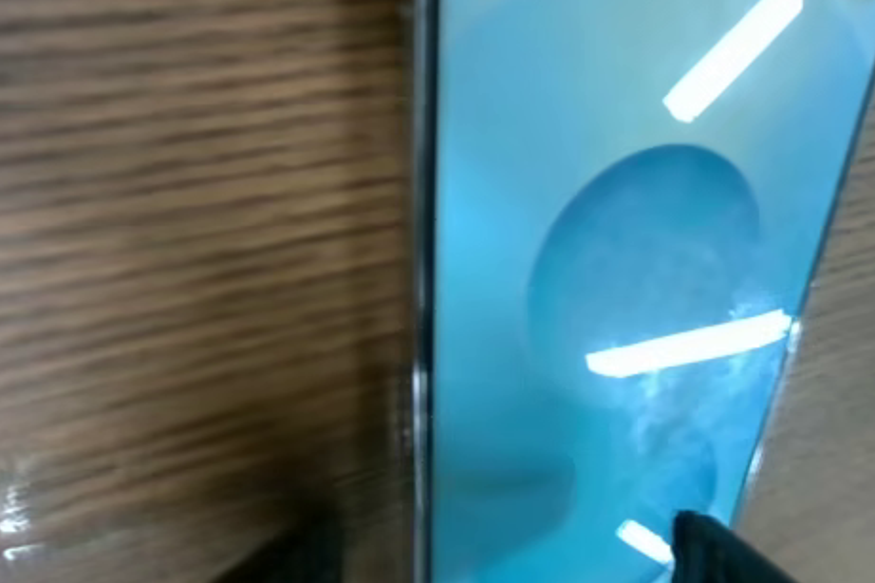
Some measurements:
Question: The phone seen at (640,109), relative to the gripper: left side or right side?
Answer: right

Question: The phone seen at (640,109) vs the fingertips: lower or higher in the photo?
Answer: higher

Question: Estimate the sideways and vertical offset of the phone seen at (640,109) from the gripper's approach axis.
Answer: right by 16 mm / up by 63 mm

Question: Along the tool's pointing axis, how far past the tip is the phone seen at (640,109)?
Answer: 11 mm

